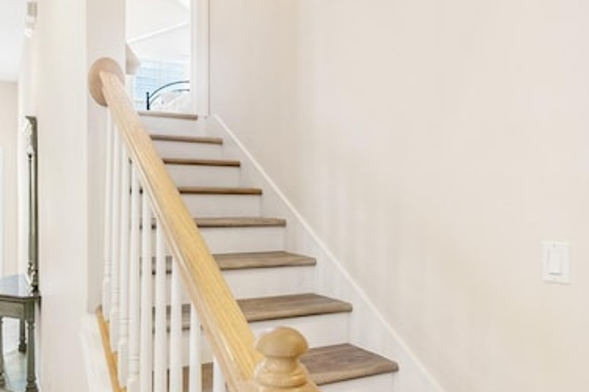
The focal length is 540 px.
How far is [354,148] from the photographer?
92.3 inches

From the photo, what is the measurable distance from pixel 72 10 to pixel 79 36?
0.77 feet

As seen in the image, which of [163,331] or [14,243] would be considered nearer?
[163,331]

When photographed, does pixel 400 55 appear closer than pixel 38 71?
Yes

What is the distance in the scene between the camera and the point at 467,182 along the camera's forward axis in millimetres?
1844

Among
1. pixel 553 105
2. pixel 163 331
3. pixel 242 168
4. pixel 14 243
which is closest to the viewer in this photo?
pixel 163 331

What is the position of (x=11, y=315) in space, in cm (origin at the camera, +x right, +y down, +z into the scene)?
(-176, 74, 320)

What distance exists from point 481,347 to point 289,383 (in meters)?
1.27

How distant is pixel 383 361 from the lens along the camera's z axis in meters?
2.02

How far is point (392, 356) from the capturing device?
6.75 ft

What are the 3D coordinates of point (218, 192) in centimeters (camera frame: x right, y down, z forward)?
(-39, -2, 276)

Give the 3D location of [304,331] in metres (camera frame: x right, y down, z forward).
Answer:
(0.04, 0.54, 2.15)

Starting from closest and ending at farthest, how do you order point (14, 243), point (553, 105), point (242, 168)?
1. point (553, 105)
2. point (242, 168)
3. point (14, 243)

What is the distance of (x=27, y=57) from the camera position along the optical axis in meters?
4.85

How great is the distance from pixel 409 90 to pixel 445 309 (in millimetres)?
803

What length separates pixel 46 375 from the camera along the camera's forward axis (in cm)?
285

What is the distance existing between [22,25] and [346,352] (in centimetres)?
438

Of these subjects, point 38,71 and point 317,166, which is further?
point 38,71

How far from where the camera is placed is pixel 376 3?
2229 mm

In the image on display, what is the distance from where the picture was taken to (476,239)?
5.92 ft

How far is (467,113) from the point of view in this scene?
1.84m

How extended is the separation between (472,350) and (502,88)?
828 millimetres

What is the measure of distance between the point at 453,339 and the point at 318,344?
549 mm
